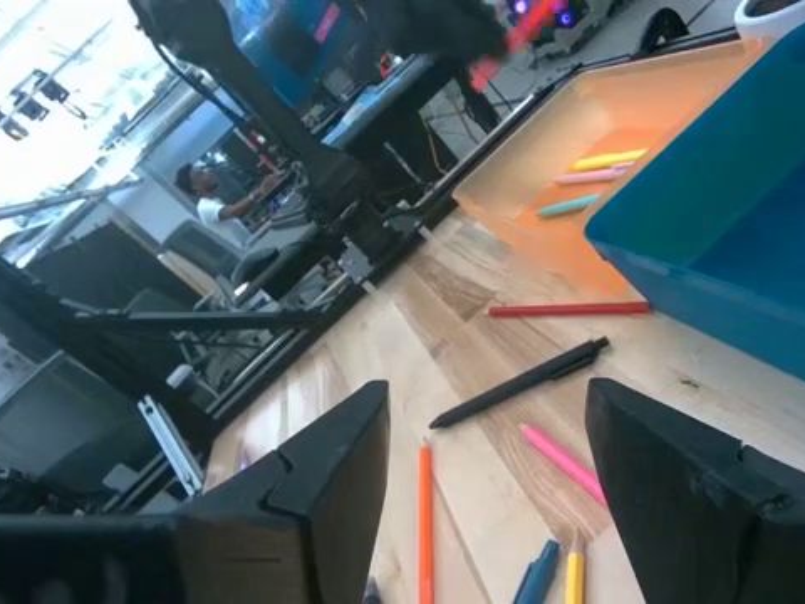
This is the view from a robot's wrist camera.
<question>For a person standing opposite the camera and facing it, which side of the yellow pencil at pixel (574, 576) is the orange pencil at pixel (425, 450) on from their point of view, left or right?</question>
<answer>right</answer>
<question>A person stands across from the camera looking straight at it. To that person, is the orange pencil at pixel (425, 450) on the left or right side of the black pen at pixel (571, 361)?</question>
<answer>right</answer>
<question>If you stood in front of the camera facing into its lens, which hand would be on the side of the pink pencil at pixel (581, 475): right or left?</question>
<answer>left</answer>
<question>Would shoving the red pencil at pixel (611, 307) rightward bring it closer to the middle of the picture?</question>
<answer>no</answer>
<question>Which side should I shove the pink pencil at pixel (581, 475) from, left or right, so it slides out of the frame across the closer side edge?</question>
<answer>left</answer>
